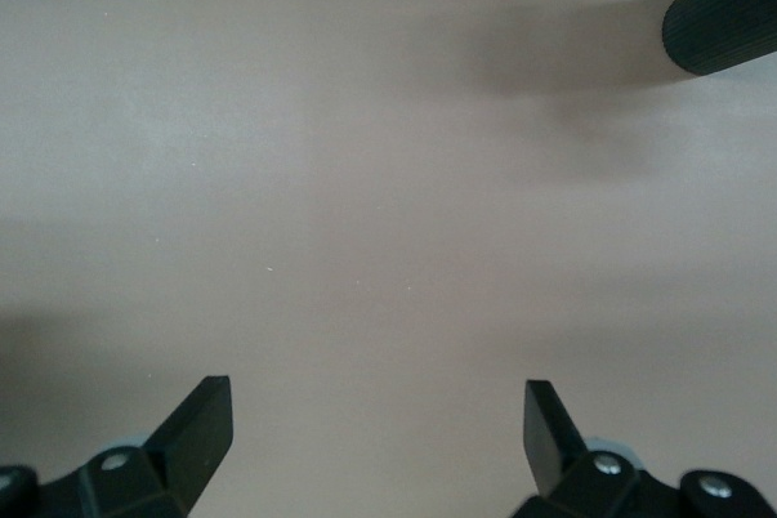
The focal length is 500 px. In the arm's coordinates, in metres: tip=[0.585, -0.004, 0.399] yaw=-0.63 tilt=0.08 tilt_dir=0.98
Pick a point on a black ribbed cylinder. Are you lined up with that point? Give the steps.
Black ribbed cylinder: pixel (760, 5)
Going straight down, the gripper lands at: (404, 251)
Gap right in the picture ≈ 0.297 m
Gap up in the picture ≈ 0.217 m
Picture right, in the arm's axes = (cos(yaw), sin(yaw)) = (cos(-0.63), sin(-0.63)) = (0.808, -0.589)
Picture up, in the arm's axes = (-sin(yaw), cos(yaw)) = (0.589, 0.808)
Move = gap right × picture right + gap up × picture up = 0.297 × (0.808, -0.589) + 0.217 × (0.589, 0.808) = (0.368, 0.000) m
New position = tip + move = (0.585, -0.004) + (0.368, 0.000) = (0.953, -0.004) m
Length of the move = √(0.368² + 0.000²) = 0.368 m
Lined up (within 0.02 m)? 0.368 ≥ 0.02, so no
